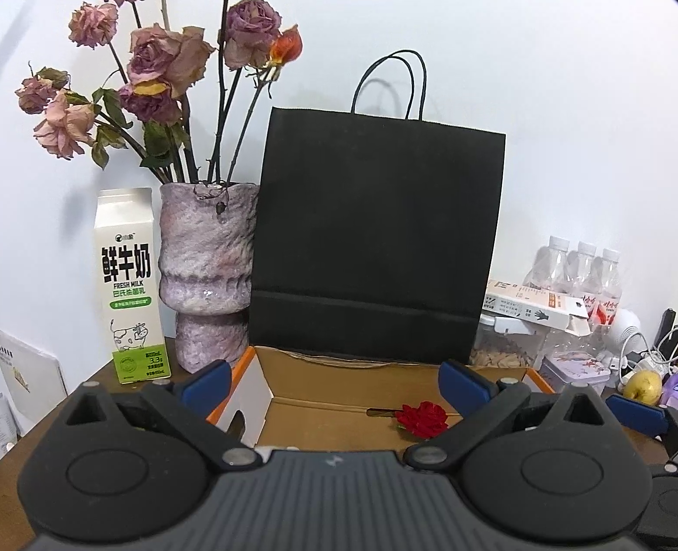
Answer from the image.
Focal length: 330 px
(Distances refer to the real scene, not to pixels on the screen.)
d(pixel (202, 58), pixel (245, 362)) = 0.297 metres.
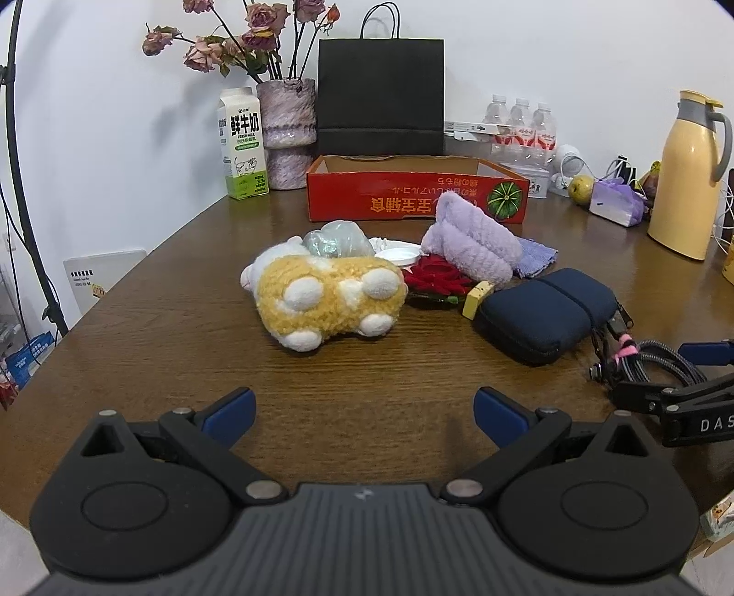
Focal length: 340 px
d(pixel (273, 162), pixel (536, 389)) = 0.661 metres.
